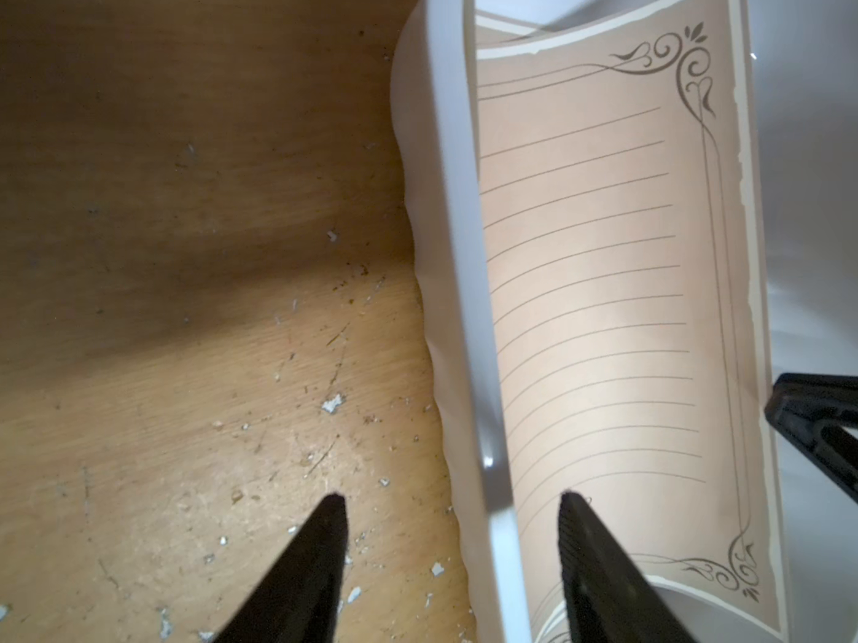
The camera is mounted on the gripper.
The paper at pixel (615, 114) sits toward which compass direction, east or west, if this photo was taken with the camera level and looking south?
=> west
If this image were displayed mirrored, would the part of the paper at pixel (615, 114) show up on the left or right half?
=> left
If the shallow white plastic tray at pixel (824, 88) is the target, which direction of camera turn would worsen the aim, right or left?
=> left
